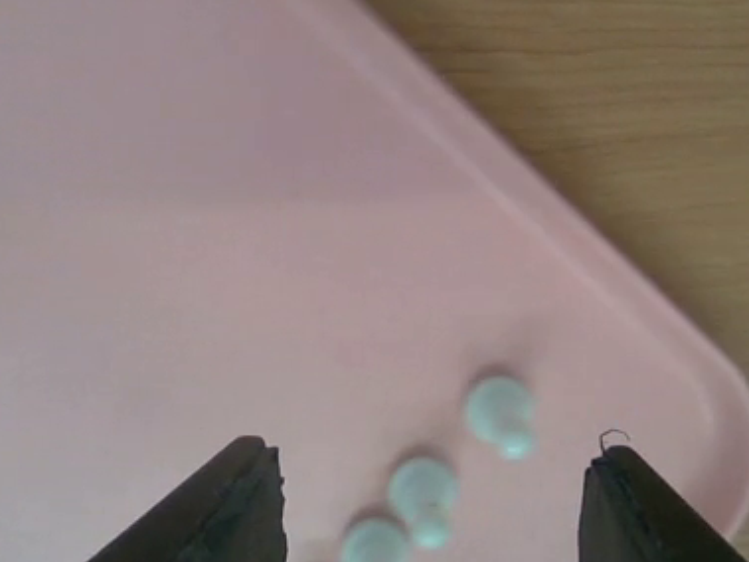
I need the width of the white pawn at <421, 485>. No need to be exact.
15 millimeters.
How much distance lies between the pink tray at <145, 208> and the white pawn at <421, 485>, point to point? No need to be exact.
92 millimeters.
